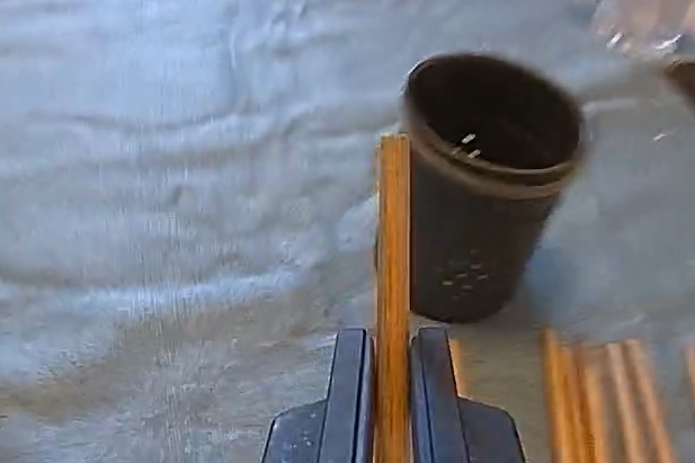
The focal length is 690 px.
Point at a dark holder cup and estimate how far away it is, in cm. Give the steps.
Pixel: (496, 139)
Endpoints: (490, 56), (501, 308)
Size in pixels = sqrt((501 - 490)^2 + (308 - 56)^2) = 252 px
True size ≈ 11.7 cm
Distance = focal length * true size / size in pixels = 690 * 11.7 / 252 = 32.0 cm
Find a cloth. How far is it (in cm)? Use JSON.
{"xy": [82, 240], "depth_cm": 32.3}
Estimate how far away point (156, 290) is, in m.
0.308
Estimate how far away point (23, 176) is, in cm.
34.9
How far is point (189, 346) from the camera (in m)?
0.289
